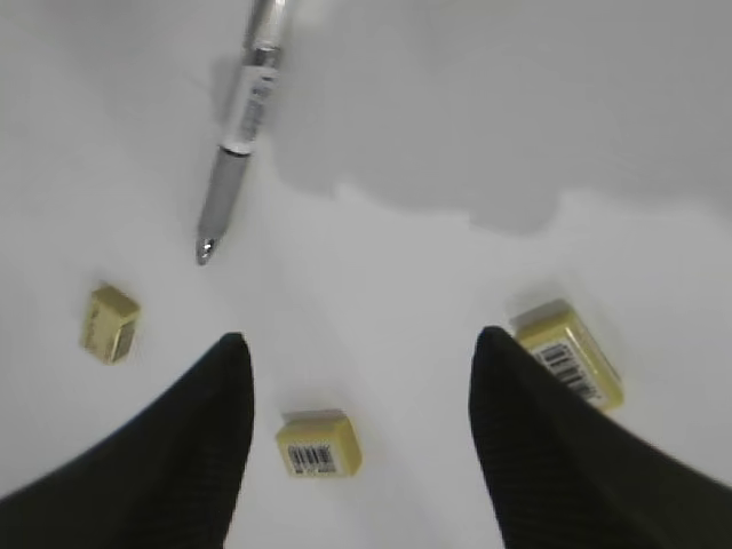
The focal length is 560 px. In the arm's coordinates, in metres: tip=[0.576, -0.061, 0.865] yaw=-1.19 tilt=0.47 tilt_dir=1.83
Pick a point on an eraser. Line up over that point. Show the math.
Eraser: pixel (318, 444)
Spot straight below the gripper: (469, 247)
Offset right in the image ~ -0.052 m
Offset up in the image ~ -0.089 m
Image right, in the arm's axes = (cos(yaw), sin(yaw)) = (cos(-1.19), sin(-1.19)) = (0.372, -0.928)
Image up, in the arm's axes = (-sin(yaw), cos(yaw)) = (0.928, 0.372)
Move = offset right * image right + offset up * image up = -0.052 * (0.372, -0.928) + (-0.089) * (0.928, 0.372) = (-0.102, 0.015) m
Goal = tip + move = (0.576, -0.061) + (-0.102, 0.015) = (0.474, -0.046) m
Distance to move = sqrt((-0.102)**2 + 0.015**2) = 0.103 m
Lined up already (within 0.02 m)? 0.103 >= 0.02, so no
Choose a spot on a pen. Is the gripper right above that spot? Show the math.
Pen: pixel (238, 150)
Spot straight below the gripper: (469, 247)
Offset right in the image ~ -0.091 m
Offset up in the image ~ 0.027 m
Image right, in the arm's axes = (cos(yaw), sin(yaw)) = (cos(-1.19), sin(-1.19)) = (0.372, -0.928)
Image up, in the arm's axes = (-sin(yaw), cos(yaw)) = (0.928, 0.372)
Move = offset right * image right + offset up * image up = -0.091 * (0.372, -0.928) + 0.027 * (0.928, 0.372) = (-0.009, 0.094) m
Goal = tip + move = (0.576, -0.061) + (-0.009, 0.094) = (0.567, 0.033) m
Distance to move = sqrt((-0.009)**2 + 0.094**2) = 0.094 m
Lined up (within 0.02 m)? 0.094 >= 0.02, so no
